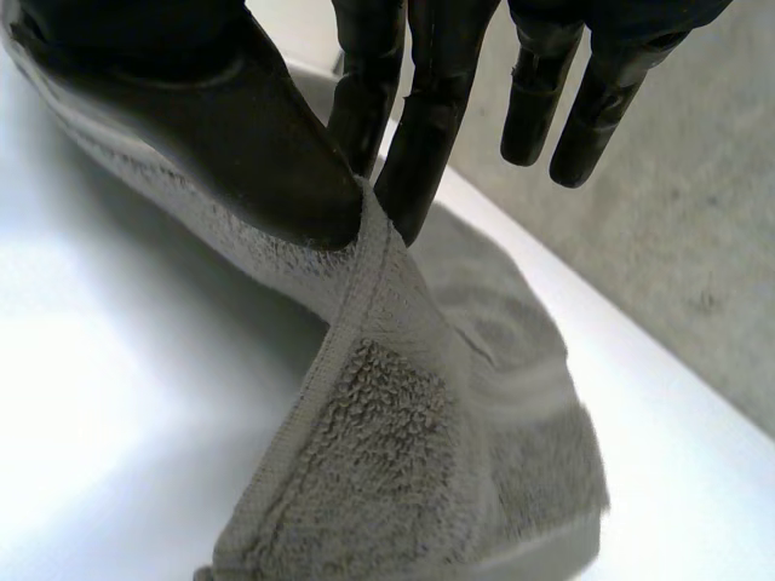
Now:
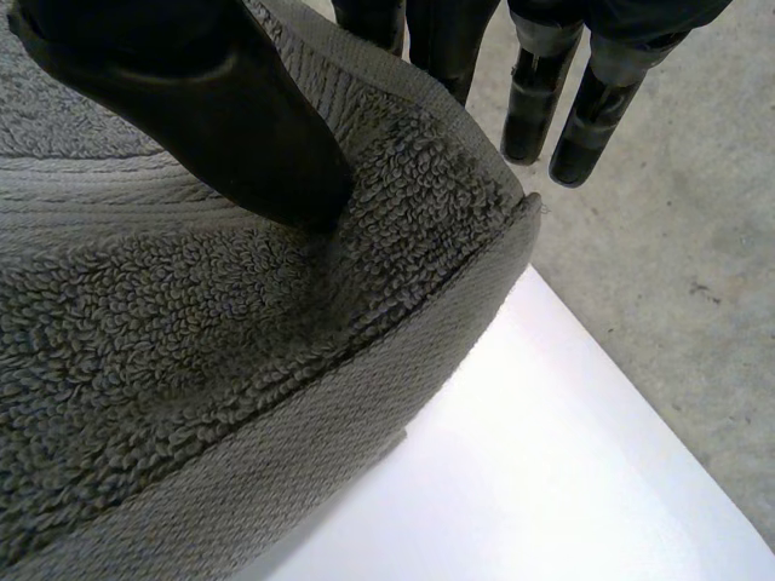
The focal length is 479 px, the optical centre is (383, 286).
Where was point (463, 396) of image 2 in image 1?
[716, 557]
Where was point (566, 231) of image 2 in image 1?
[755, 366]
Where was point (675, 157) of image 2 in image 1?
out of view
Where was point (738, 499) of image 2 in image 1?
out of view
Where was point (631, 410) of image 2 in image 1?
out of view
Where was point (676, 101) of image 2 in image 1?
out of view
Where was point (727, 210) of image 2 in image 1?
out of view
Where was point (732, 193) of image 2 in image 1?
out of view
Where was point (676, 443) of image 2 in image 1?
out of view
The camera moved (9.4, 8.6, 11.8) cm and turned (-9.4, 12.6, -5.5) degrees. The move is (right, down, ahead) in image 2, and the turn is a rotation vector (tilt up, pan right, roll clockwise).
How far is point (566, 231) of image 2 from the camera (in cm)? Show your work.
Match in image 1: (755, 366)
Lens distortion: small
Without the rotation = (755, 366) rotated by (9.4, -12.6, 5.5) degrees = (600, 307)
Shift in y = 307 - 231 = 76 px
Pixels from centre = 307 - 286 = 21 px
Depth = (focal length * move down - pixels from centre * move ahead) / shift = (479 * 8.6 - 21 * 11.8) / 76 = (4119.4 - 247.8) / 76 = 3871.6 / 76 = 50.9 cm
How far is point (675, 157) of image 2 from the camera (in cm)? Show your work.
Match in image 1: out of view, so can't triangulate
Depth by eye: about 44.4 cm
